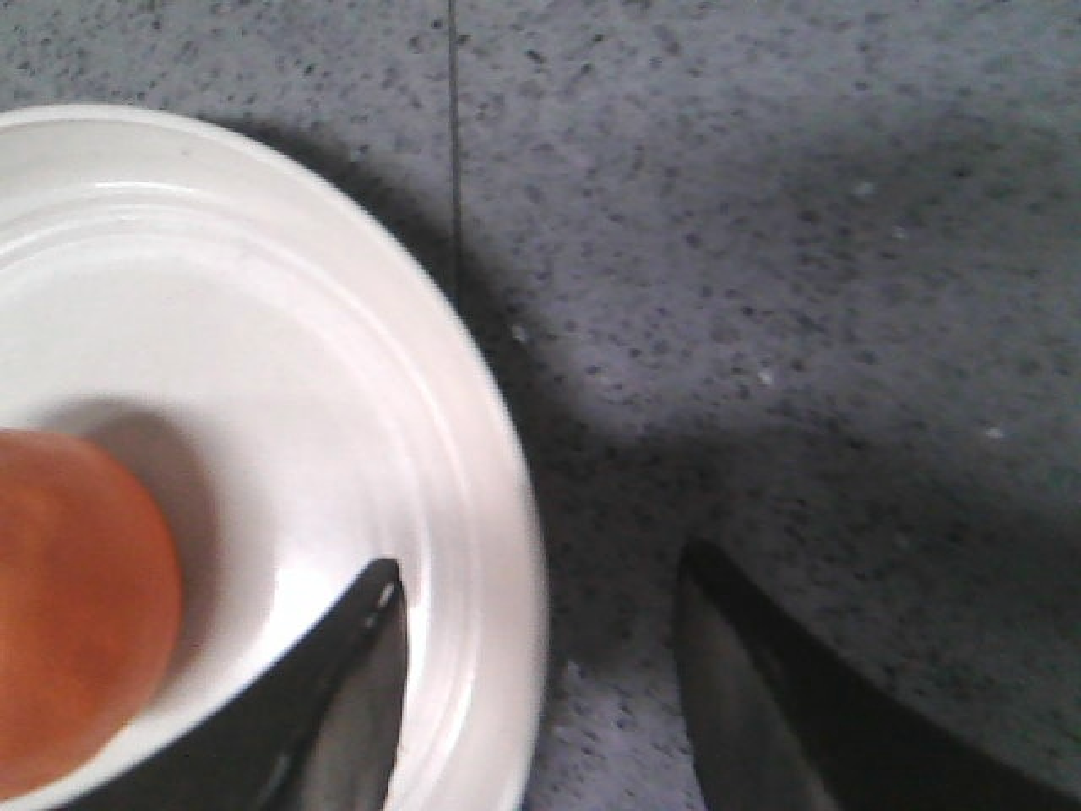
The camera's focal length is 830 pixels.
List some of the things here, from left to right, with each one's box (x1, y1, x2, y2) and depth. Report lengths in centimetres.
white plate: [0, 106, 546, 811]; 19.1 cm
orange round fruit: [0, 431, 181, 799]; 15.6 cm

